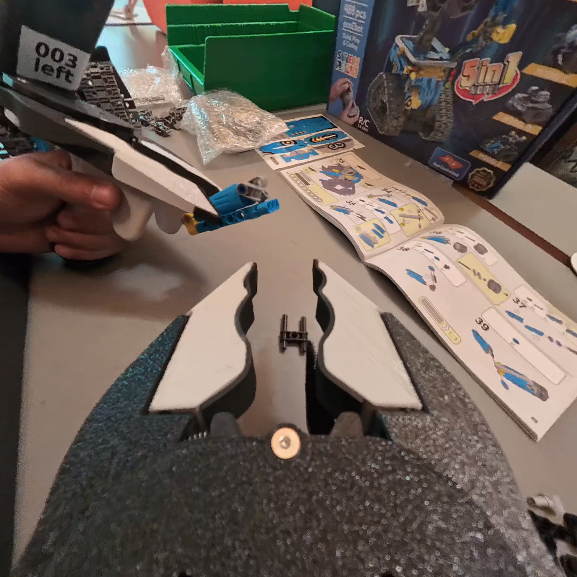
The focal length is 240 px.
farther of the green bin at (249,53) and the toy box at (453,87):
The green bin
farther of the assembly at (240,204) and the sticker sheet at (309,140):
The sticker sheet
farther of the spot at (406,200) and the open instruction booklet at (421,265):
The spot at (406,200)
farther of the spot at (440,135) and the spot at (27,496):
The spot at (440,135)
